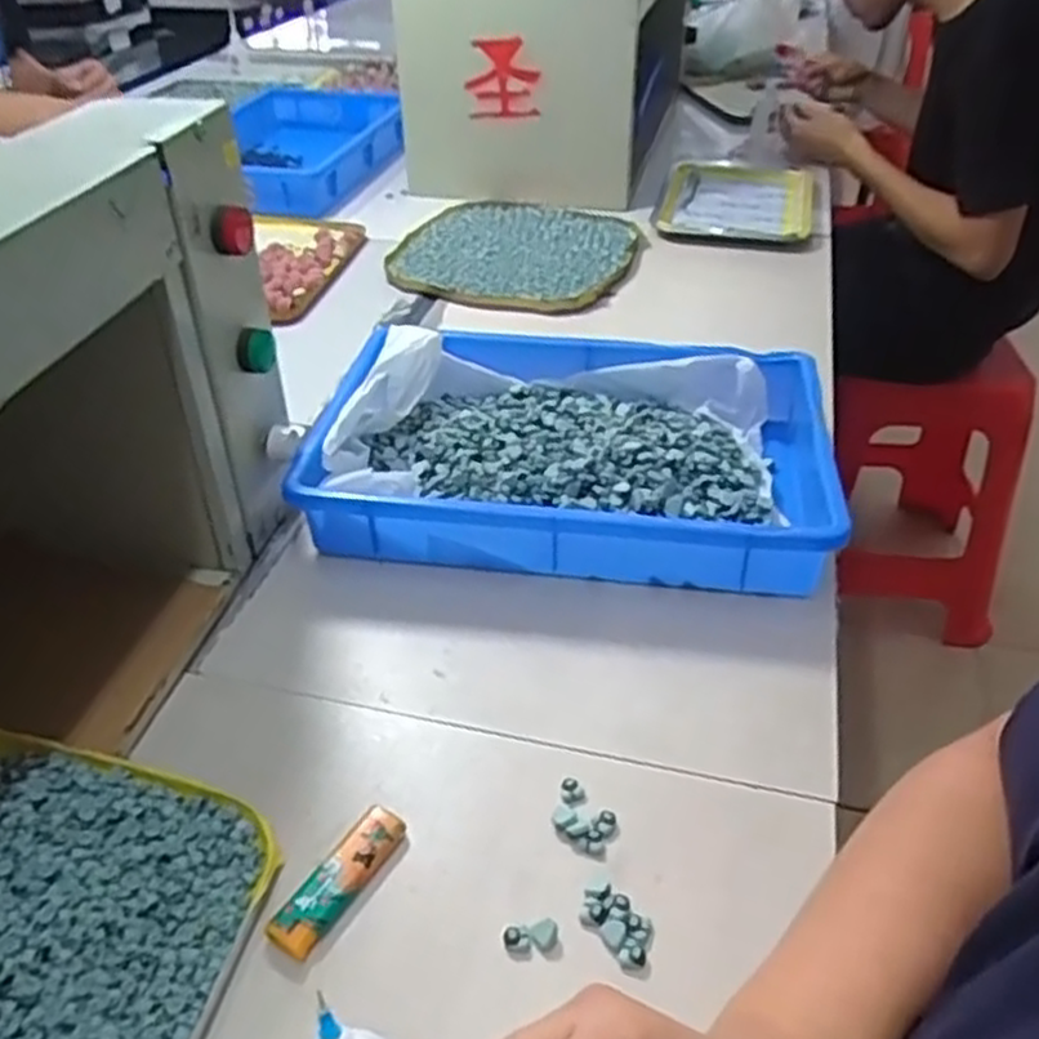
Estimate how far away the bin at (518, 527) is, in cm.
68.9
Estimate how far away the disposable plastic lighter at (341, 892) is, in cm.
44.2
